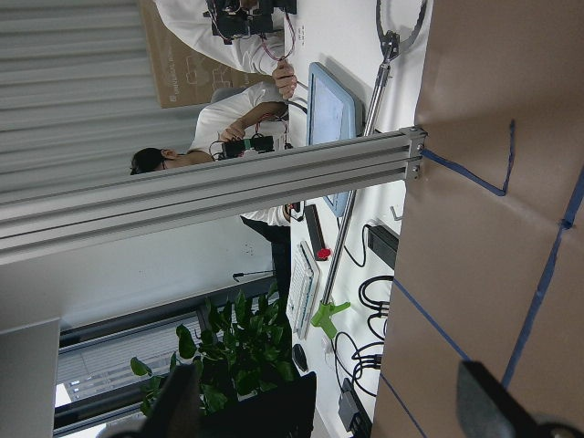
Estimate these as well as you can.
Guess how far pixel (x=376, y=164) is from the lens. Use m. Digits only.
0.54
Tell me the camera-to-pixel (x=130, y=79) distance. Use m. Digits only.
2.88
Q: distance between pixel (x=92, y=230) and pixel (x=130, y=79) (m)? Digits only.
2.77
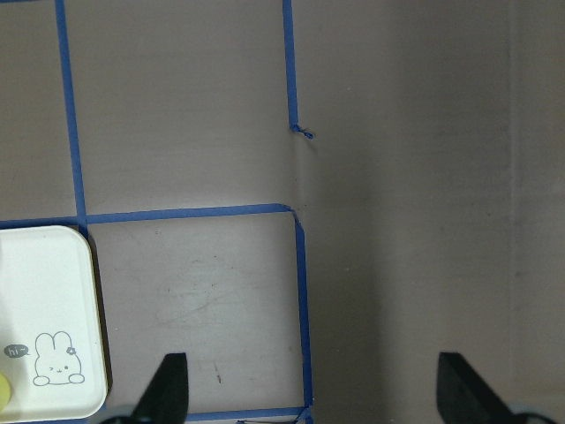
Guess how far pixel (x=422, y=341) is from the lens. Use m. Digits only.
0.47
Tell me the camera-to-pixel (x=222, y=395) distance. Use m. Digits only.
0.47
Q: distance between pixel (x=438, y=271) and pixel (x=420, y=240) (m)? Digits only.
0.04
